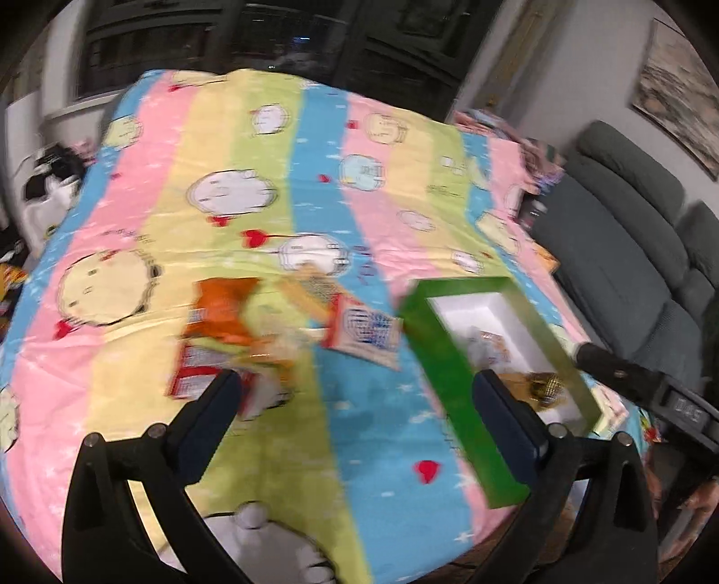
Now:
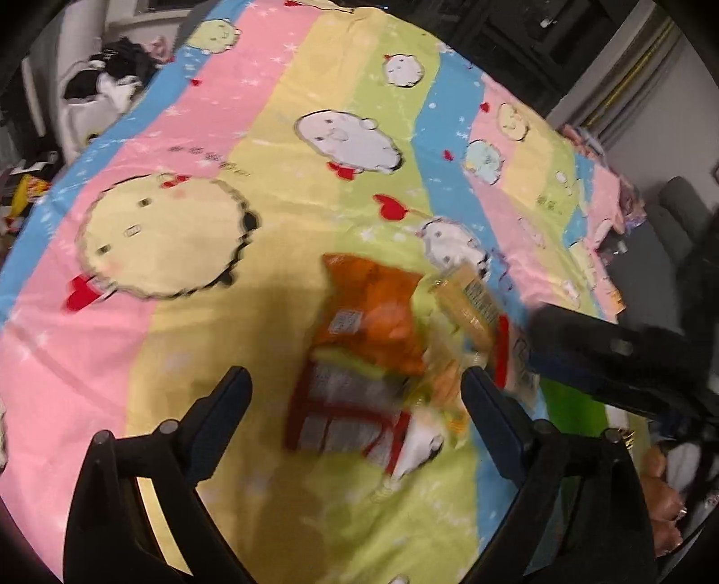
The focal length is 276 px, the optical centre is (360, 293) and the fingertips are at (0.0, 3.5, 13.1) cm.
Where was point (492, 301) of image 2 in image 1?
[334, 287]
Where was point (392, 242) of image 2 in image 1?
[249, 263]
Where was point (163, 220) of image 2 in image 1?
[104, 281]
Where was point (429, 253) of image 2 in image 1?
[284, 263]
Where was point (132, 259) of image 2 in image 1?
[89, 306]
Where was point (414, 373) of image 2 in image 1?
[247, 344]
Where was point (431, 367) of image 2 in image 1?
[257, 338]
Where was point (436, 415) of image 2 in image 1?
[272, 374]
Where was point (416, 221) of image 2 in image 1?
[276, 242]
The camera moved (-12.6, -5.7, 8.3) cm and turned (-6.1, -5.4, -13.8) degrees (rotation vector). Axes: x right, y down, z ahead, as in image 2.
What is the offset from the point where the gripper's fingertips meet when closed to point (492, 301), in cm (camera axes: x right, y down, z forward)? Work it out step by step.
Same point in image 1: (334, 287)
Lens distortion: too large to triangulate
Estimated depth ≈ 25.4 cm
Right of the camera ≈ 13.2 cm
Down from the camera ≈ 0.8 cm
Offset = (right, down, depth) - fingertips = (13.2, 0.8, 25.4) - (0.0, 3.5, 13.1) = (13.2, -2.7, 12.3) cm
Is that point where the fingertips would close? no
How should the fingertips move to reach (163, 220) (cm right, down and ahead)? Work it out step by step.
Same point in image 1: (104, 281)
Lens distortion: too large to triangulate
Estimated depth ≈ 16.9 cm
Right of the camera ≈ -15.3 cm
Down from the camera ≈ -5.7 cm
Offset = (right, down, depth) - fingertips = (-15.3, -5.7, 16.9) - (0.0, 3.5, 13.1) = (-15.3, -9.2, 3.8) cm
Is that point where the fingertips would close? no
